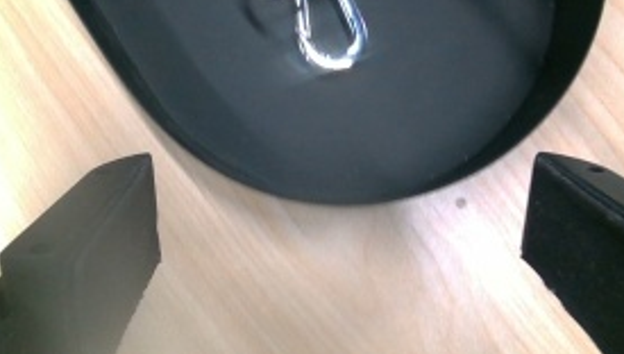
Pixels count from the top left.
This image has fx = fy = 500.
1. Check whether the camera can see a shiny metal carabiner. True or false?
True
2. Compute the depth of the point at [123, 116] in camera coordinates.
About 17 centimeters
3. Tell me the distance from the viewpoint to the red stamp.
No red stamp visible
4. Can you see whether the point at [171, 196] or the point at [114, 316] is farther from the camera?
The point at [171, 196]
